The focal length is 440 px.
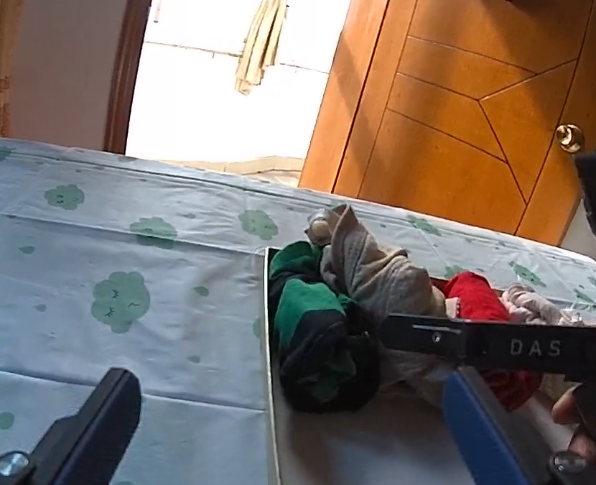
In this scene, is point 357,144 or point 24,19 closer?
point 24,19

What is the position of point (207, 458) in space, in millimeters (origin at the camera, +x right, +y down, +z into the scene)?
(-44, 105, 193)

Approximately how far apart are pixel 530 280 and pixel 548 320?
0.28m

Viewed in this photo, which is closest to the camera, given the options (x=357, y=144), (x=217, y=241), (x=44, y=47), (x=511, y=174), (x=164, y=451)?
(x=164, y=451)

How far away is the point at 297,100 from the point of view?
3.02m

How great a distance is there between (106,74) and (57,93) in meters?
0.13

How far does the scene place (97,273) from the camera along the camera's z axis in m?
0.30

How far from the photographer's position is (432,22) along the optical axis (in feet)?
3.59

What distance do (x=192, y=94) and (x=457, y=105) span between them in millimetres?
1976

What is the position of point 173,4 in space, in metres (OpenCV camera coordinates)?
(-0.742, -1.439, 2.293)

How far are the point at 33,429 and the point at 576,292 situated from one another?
0.65 meters

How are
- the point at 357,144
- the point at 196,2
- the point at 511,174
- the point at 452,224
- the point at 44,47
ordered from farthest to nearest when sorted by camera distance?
the point at 196,2, the point at 357,144, the point at 511,174, the point at 44,47, the point at 452,224

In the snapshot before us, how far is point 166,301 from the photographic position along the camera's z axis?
0.30 m

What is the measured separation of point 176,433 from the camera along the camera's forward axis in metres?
0.20

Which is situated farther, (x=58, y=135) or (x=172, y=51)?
(x=172, y=51)

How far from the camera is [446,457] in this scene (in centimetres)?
22.8

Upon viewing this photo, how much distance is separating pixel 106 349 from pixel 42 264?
0.343ft

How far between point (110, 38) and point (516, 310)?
991 millimetres

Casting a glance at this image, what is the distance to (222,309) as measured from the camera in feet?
1.00

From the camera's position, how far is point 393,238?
51.9cm

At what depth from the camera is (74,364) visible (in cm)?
21.9

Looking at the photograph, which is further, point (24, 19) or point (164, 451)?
point (24, 19)

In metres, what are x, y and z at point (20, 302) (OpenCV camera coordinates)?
(-0.183, 0.039, 0.247)
